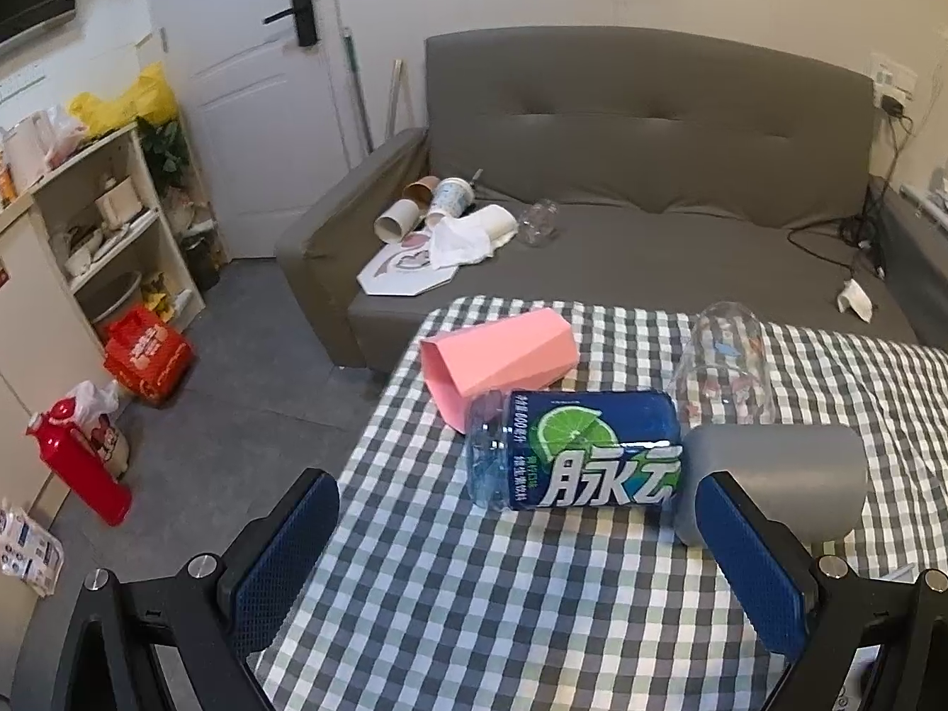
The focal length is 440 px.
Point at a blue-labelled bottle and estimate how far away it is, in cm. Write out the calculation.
Pixel: (533, 448)
Edge pixels: (464, 450), (681, 450)
Span in the image = 681 - 464 = 217 px
Actual span ~ 11.1 cm
Distance from the camera = focal length * actual span / span in the image = 440 * 11.1 / 217 = 22.5 cm
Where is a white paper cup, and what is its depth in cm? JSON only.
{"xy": [392, 227], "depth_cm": 93.3}
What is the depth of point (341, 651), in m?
0.185
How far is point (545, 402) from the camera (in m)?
0.228
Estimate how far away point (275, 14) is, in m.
0.903
